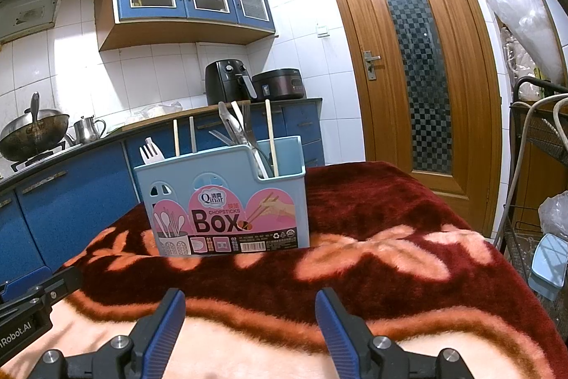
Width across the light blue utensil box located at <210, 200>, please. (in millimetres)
112
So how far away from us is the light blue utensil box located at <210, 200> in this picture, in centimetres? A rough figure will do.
25
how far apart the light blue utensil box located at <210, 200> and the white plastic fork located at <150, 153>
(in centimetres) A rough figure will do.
13
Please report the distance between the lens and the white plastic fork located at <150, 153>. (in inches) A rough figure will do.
12
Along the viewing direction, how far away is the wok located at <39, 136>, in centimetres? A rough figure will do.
60
